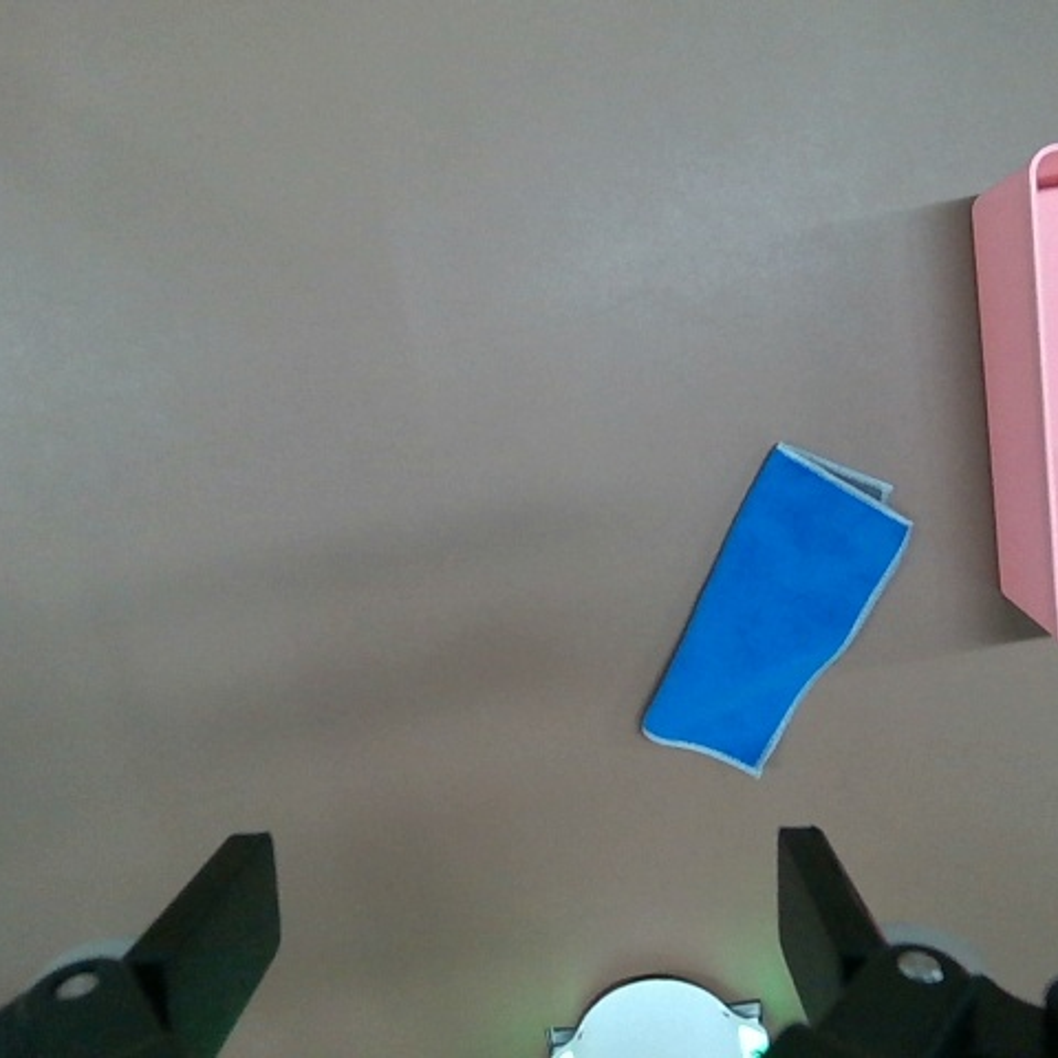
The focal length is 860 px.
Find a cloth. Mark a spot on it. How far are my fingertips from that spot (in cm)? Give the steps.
Where the fingertips would meet: pixel (530, 843), depth ≈ 16.4 cm
Cloth: pixel (776, 609), depth ≈ 65.0 cm
Ahead = object depth − fingertip depth = 65.0 − 16.4 = 48.6 cm
Right of the fingertips ≈ 15.5 cm
Down from the fingertips ≈ -0.1 cm
Straight-line distance = √(ahead² + right² + down²) = √(48.6² + 15.5² + (-0.1)²) = 51.0 cm
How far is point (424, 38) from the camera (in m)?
0.581
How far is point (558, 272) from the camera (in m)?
0.611
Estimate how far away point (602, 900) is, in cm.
71.2
